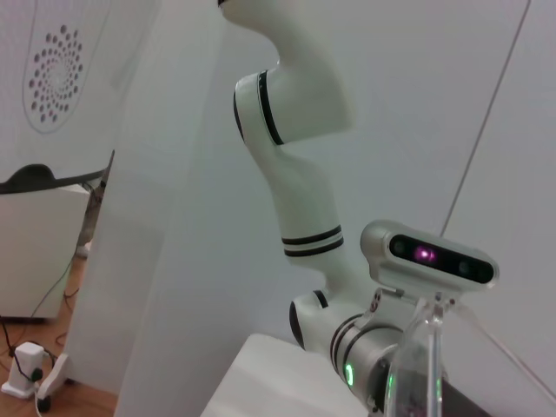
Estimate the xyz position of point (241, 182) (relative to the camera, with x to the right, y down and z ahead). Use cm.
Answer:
(-5.9, -3.8, 73.7)

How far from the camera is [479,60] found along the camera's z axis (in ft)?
2.21

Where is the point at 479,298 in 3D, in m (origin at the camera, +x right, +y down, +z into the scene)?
(0.267, 0.121, 0.725)

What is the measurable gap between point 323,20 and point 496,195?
322 millimetres

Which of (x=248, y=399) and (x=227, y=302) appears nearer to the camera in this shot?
(x=248, y=399)

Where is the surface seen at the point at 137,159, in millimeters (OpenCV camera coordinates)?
(-430, -149, 1553)

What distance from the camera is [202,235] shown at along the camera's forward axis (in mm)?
756

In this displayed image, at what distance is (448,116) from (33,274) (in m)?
1.92

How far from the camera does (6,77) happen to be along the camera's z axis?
7.87 inches

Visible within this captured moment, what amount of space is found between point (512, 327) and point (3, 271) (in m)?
1.91

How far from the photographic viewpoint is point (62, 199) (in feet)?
6.93

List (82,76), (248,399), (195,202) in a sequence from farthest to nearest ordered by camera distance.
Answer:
(195,202), (248,399), (82,76)

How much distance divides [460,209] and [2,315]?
77.01 inches

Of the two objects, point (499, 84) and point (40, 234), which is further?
point (40, 234)

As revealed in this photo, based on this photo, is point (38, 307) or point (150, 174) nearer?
point (150, 174)

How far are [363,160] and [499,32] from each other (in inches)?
9.02

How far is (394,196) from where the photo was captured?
0.71m

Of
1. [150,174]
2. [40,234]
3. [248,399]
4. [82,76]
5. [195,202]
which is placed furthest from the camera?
[40,234]

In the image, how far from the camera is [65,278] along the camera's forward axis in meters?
2.23

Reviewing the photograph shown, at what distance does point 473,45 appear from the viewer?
671 mm

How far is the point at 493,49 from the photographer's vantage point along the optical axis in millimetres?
669

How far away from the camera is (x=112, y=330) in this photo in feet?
5.49

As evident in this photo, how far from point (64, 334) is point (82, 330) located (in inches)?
20.27
